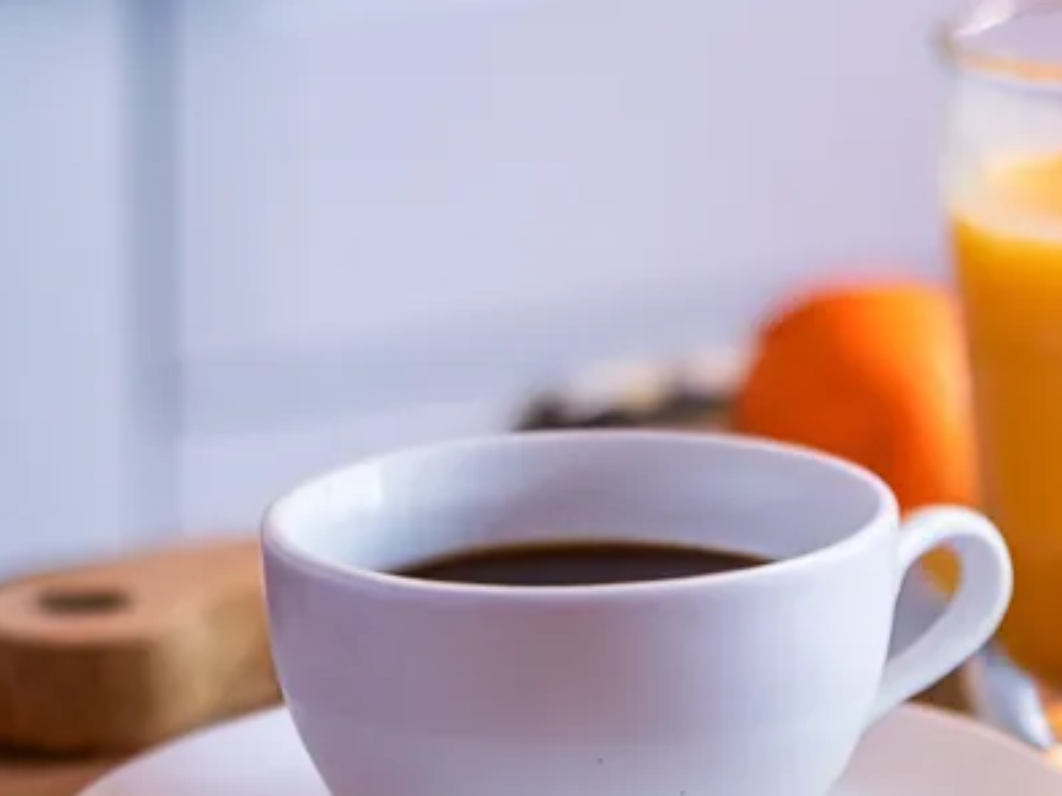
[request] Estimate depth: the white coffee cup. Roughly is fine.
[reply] 38 inches
